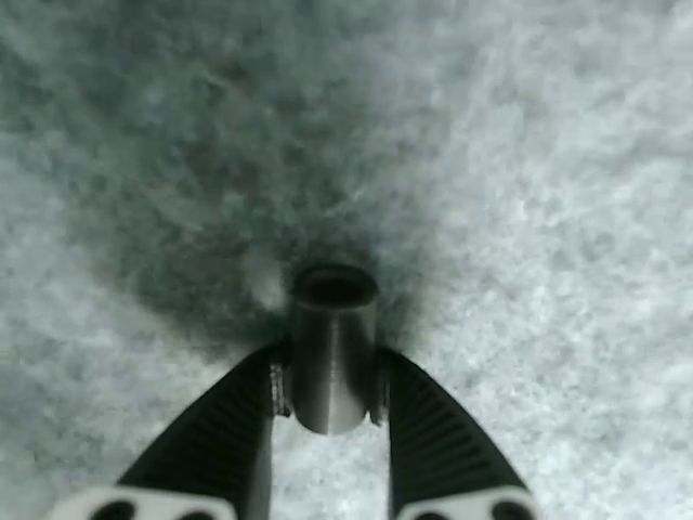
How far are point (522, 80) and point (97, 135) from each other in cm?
8.3

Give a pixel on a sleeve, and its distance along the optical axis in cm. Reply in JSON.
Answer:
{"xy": [332, 337], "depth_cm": 10.0}

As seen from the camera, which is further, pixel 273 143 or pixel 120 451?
pixel 120 451

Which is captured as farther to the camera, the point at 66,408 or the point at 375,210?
the point at 66,408

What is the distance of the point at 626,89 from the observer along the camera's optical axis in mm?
92

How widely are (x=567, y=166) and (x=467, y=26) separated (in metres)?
0.034

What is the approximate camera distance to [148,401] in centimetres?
12.5

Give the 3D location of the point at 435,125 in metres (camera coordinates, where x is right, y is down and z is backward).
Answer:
(0.015, -0.026, -0.095)

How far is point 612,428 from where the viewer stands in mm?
125

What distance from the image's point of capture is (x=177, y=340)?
117 millimetres

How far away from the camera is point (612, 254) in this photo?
0.106 meters

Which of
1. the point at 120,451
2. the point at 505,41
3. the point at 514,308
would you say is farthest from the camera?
the point at 120,451

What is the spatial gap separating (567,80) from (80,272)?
4.30 inches

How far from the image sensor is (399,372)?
0.357 ft

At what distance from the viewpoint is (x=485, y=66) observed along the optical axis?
9.1 centimetres

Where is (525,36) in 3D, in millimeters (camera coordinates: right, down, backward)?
(30, -40, -88)

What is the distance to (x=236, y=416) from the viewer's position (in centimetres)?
9.5

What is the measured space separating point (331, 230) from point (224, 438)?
4.6 cm
